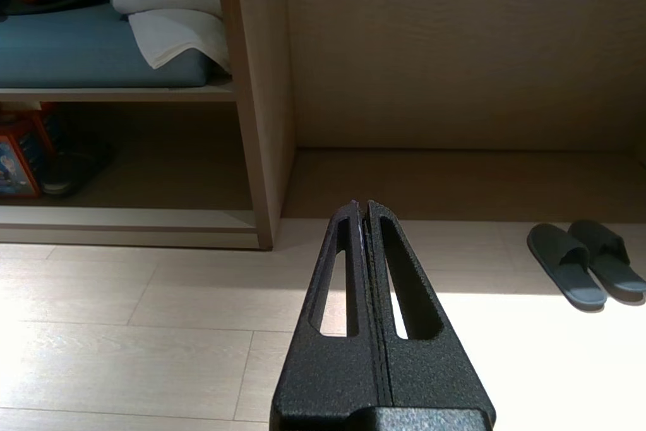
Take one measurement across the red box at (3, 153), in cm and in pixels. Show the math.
Real size ≈ 20.0 cm
Edges: (0, 125), (9, 197)
Size in pixels = √((9 − 0)² + (197 − 125)²) = 73 px
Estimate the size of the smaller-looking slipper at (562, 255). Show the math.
Real size ≈ 26.4 cm
Edges: (539, 224), (601, 307)
Size in pixels = √((601 − 539)² + (307 − 224)²) = 104 px
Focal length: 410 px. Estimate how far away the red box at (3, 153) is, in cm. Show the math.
Distance = focal length × real size / size in pixels = 410 × 20.0 / 73 = 112.3 cm
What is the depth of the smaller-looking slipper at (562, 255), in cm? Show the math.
Distance = focal length × real size / size in pixels = 410 × 26.4 / 104 = 104.1 cm
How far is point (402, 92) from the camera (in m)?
1.312
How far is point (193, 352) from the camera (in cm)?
86.0
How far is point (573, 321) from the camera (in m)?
0.892
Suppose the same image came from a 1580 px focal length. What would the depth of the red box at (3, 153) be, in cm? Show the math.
Distance = focal length × real size / size in pixels = 1580 × 20.0 / 73 = 432.9 cm
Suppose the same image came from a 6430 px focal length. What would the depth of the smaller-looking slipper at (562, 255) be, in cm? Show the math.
Distance = focal length × real size / size in pixels = 6430 × 26.4 / 104 = 1632.2 cm
